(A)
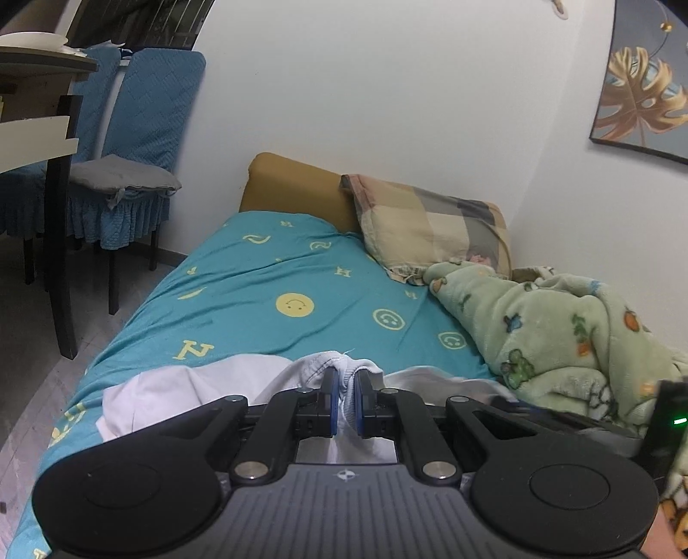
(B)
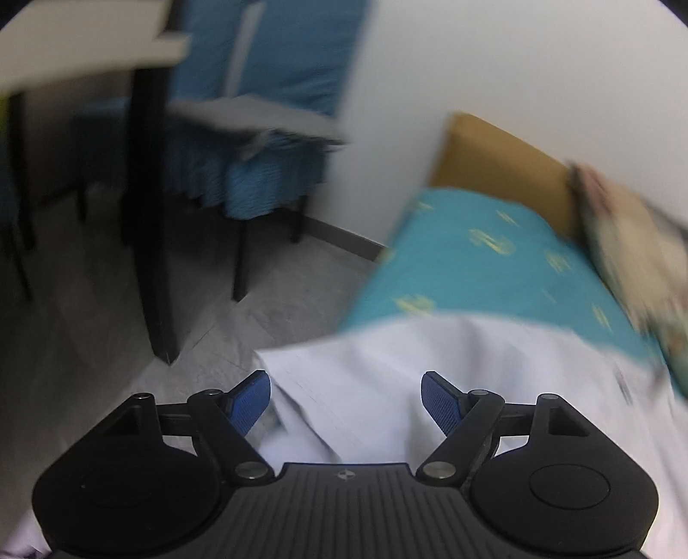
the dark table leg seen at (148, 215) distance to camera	39 cm
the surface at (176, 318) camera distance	70 cm
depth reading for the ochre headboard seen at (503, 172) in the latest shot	66 cm
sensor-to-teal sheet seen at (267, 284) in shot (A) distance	59 cm
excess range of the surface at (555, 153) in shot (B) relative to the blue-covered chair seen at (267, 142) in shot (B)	16 cm
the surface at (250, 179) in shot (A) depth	102 cm
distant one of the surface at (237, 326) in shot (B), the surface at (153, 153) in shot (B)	The surface at (237, 326) in shot (B)
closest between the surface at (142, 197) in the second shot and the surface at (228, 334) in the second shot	The surface at (142, 197) in the second shot
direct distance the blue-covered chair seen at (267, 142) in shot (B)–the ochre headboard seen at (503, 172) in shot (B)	54 cm
